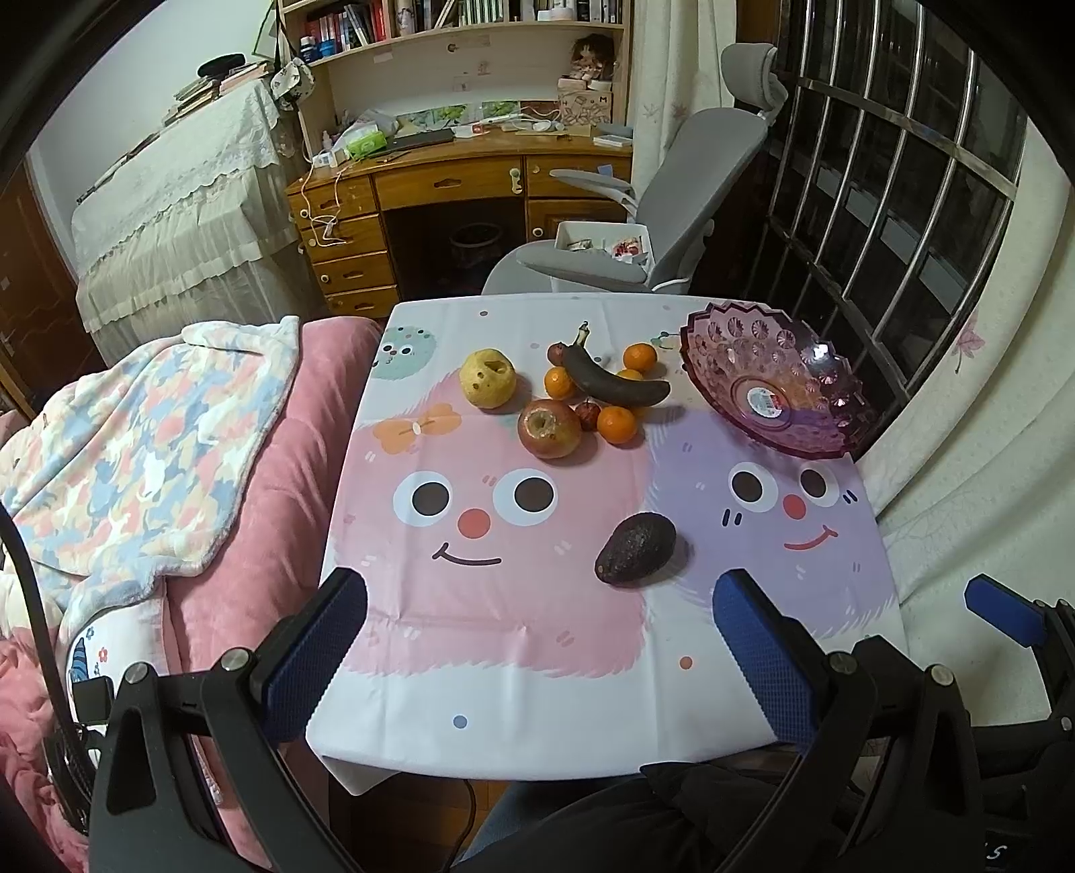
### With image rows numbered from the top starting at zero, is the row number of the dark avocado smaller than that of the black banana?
no

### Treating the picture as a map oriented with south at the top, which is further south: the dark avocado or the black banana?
the black banana

